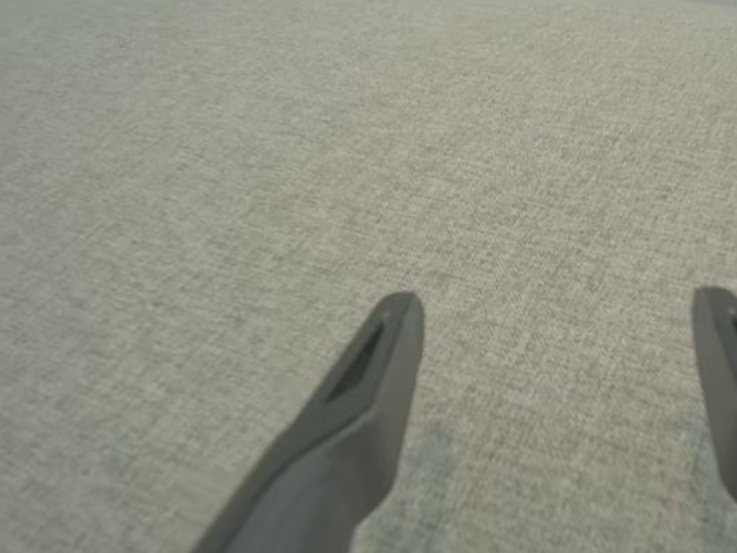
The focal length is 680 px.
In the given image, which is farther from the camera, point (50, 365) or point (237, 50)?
point (237, 50)

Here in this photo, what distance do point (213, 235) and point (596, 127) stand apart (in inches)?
4.22

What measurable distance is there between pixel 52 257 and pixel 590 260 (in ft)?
0.439

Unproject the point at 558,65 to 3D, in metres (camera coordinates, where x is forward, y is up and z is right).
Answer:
(0.223, 0.072, 0.064)

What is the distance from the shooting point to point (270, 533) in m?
0.073

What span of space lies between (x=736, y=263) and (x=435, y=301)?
0.217ft

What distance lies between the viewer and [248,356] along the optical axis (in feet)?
0.484

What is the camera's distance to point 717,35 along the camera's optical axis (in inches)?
9.18

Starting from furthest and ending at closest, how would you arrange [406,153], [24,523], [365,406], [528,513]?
1. [406,153]
2. [24,523]
3. [528,513]
4. [365,406]

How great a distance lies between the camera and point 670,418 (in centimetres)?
11.2

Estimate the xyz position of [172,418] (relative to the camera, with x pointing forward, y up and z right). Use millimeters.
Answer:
(141, -27, -36)

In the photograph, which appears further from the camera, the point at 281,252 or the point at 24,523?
the point at 281,252

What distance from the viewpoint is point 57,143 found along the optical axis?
0.784 feet

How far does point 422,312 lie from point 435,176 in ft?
0.267

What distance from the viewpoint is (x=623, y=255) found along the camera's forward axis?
0.143 m

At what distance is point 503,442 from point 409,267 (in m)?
0.052

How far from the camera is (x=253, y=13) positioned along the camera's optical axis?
310 mm

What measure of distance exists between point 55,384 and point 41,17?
258 millimetres

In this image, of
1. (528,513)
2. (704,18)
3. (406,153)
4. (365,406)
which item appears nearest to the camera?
(365,406)

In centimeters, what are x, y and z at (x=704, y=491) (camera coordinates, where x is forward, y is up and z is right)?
(10.1, -3.5, 5.3)

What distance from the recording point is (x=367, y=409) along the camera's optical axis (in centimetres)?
8.6

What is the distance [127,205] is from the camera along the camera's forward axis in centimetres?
20.1
